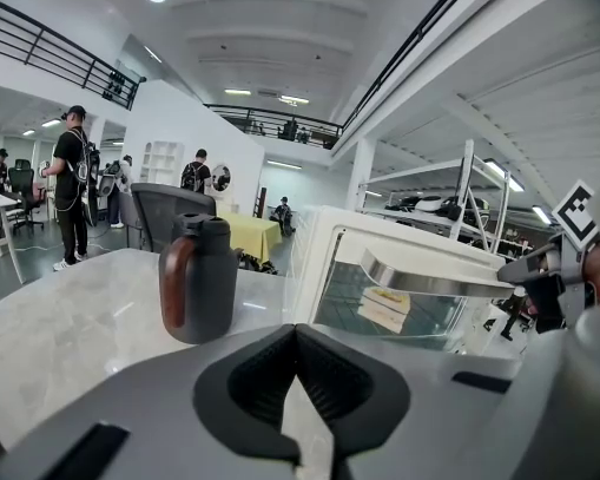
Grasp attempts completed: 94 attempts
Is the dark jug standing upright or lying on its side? The dark jug is standing upright.
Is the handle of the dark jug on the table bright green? No, the handle of the jug is reddish-brown.
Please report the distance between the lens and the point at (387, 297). 0.29 m
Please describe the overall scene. The photo shows a large, bright indoor space with white walls and a railed upper level, where several people in dark clothing are present in the background. In the foreground, a dark jug stands on a pale surface beside a white appliance with a metal handle and a transparent panel. The black jaws of a gripper are visible at the bottom of the view.
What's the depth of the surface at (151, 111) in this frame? 2.80 m
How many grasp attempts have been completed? 94 attempts
